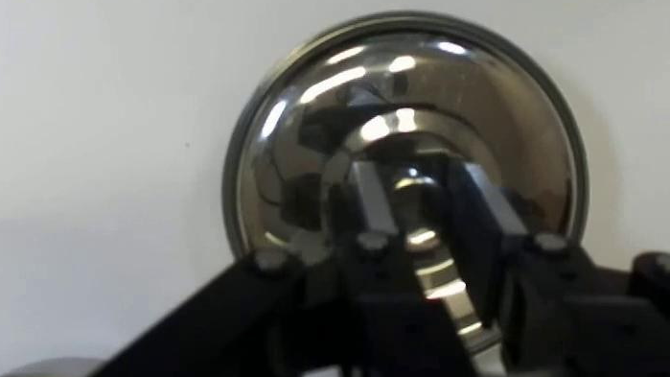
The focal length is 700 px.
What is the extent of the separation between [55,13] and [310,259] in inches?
4.05

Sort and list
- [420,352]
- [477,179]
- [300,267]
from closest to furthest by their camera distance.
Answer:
1. [420,352]
2. [300,267]
3. [477,179]

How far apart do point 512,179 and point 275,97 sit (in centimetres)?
6.8

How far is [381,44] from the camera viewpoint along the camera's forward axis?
193mm

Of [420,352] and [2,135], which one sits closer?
[420,352]

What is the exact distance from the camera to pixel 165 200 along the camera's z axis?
0.657ft

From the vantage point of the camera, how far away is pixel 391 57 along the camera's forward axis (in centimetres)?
19.1

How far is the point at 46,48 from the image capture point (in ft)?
0.651

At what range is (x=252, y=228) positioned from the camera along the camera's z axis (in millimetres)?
196

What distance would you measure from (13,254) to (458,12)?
0.146 m

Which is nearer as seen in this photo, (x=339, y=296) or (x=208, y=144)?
(x=339, y=296)

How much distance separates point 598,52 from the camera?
0.660 feet

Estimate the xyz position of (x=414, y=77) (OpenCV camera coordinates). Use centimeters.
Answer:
(2.1, -3.0, 19.1)

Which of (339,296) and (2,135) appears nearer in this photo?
(339,296)

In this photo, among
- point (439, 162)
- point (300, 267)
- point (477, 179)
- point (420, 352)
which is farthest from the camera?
point (439, 162)

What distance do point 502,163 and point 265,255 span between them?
0.094m

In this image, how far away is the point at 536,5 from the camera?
0.200 metres

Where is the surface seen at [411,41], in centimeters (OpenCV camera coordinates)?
(2.1, -4.1, 19.3)

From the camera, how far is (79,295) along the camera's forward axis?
20.1cm

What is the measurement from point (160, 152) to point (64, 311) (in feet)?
0.175

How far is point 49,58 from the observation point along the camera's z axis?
0.651ft

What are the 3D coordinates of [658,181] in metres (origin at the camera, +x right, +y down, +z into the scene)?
(0.090, -0.002, 0.203)

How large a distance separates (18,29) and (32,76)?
0.015 m
